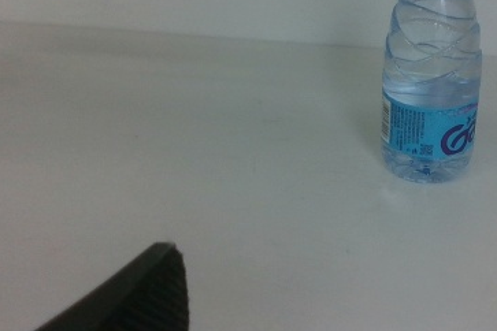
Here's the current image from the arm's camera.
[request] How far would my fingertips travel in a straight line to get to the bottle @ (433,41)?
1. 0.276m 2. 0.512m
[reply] 1
